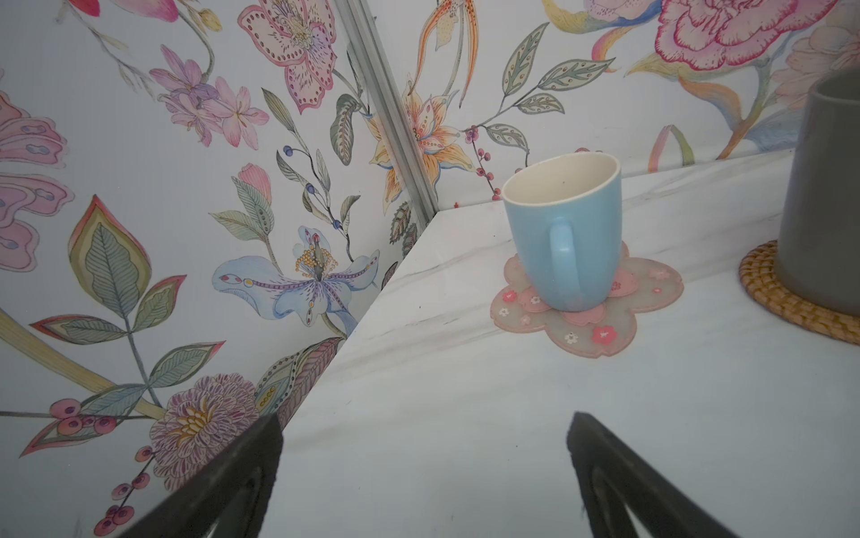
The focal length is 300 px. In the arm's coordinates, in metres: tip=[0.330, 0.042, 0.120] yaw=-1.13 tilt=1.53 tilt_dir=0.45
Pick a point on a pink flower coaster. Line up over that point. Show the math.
Pink flower coaster: pixel (586, 335)
Spot straight below the gripper: below the image
Error right in the image ≈ 0.097 m
Error up in the image ≈ 0.122 m
Image right, in the arm's axes = (cos(yaw), sin(yaw)) = (cos(-1.13), sin(-1.13)) = (0.427, -0.904)
Image up, in the arm's axes = (-sin(yaw), cos(yaw)) = (0.904, 0.427)
Move = error right · image right + error up · image up = 0.097 · (0.427, -0.904) + 0.122 · (0.904, 0.427) = (0.152, -0.036) m
Target = tip + move = (0.330, 0.042) + (0.152, -0.036) = (0.482, 0.006) m
Length of the move = √(0.152² + (-0.036)²) = 0.156 m
Lined up before moving (within 0.02 m)? 0.156 ≥ 0.02, so no
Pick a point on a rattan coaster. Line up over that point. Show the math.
Rattan coaster: pixel (782, 307)
Spot straight below the gripper: below the image
Error right in the image ≈ 0.210 m
Error up in the image ≈ 0.097 m
Image right, in the arm's axes = (cos(yaw), sin(yaw)) = (cos(-1.13), sin(-1.13)) = (0.427, -0.904)
Image up, in the arm's axes = (-sin(yaw), cos(yaw)) = (0.904, 0.427)
Move = error right · image right + error up · image up = 0.210 · (0.427, -0.904) + 0.097 · (0.904, 0.427) = (0.177, -0.148) m
Target = tip + move = (0.330, 0.042) + (0.177, -0.148) = (0.507, -0.106) m
Length of the move = √(0.177² + (-0.148)²) = 0.231 m
Lined up before moving (within 0.02 m)? 0.231 ≥ 0.02, so no
